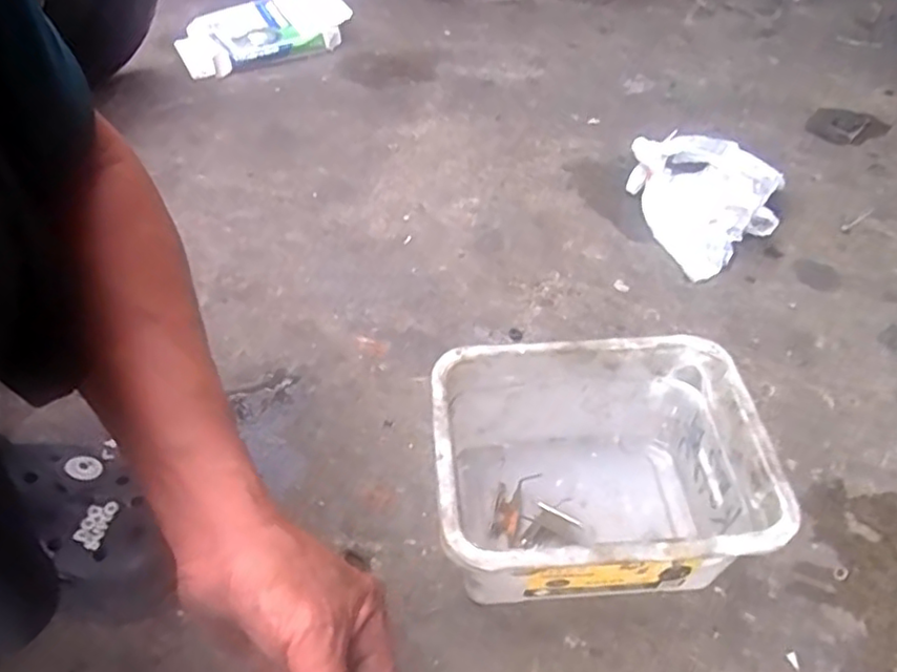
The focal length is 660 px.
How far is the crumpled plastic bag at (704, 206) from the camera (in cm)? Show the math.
Edges: (625, 185), (783, 185)
Real size ≈ 15.7 cm
Size in pixels = 783 - 625 = 158 px
Distance from the camera = focal length * real size / size in pixels = 660 * 15.7 / 158 = 65.6 cm
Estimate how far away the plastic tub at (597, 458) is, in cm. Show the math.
Edges: (436, 496), (795, 496)
Real size ≈ 22.9 cm
Size in pixels = 795 - 436 = 359 px
Distance from the camera = focal length * real size / size in pixels = 660 * 22.9 / 359 = 42.1 cm
